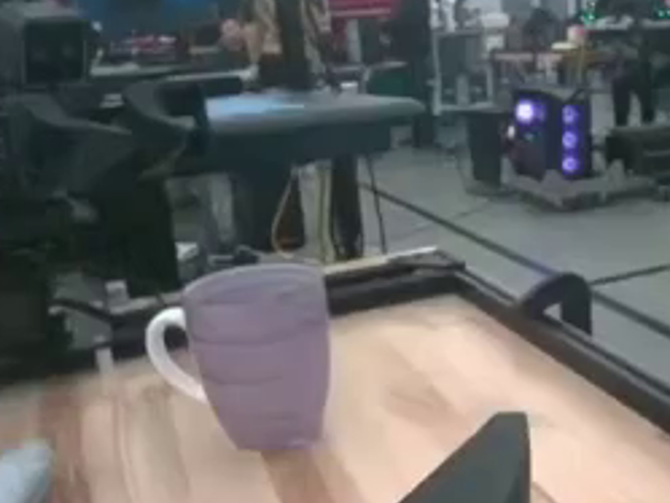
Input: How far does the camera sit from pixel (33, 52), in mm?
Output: 611 millimetres
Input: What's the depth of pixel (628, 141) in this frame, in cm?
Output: 473.7 centimetres
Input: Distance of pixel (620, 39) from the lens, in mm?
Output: 4775 millimetres
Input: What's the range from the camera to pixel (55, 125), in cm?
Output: 57.0 centimetres
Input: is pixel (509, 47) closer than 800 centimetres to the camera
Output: yes
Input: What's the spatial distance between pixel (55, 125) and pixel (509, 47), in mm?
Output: 5112 millimetres
